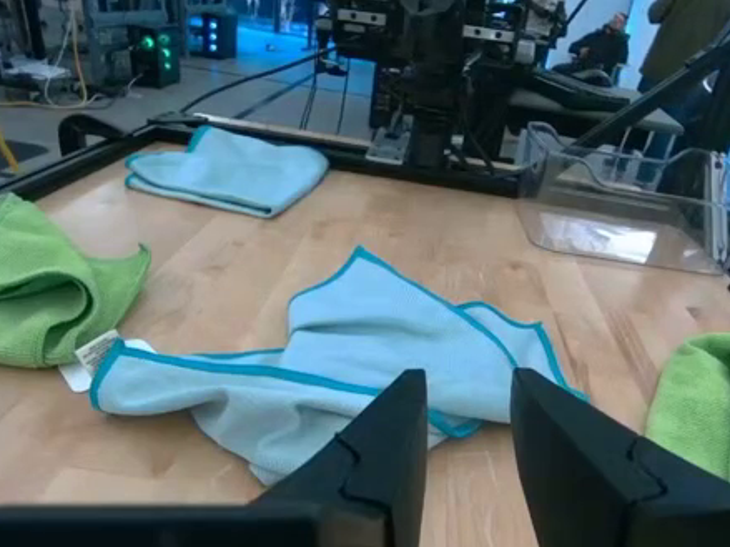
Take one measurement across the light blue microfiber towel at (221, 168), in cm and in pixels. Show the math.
Real size ≈ 19.8 cm
Edges: (145, 153), (313, 188)
Apparent size = √((313 − 145)² + (188 − 153)²) = 172 px
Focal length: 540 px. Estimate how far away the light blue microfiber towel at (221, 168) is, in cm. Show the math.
Distance from the camera = focal length × real size / apparent size = 540 × 19.8 / 172 = 62.2 cm
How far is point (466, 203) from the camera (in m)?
0.667
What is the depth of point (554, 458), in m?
0.080
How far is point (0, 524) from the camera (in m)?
0.035
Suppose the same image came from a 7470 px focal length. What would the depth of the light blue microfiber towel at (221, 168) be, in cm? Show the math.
Distance from the camera = focal length × real size / apparent size = 7470 × 19.8 / 172 = 859.9 cm
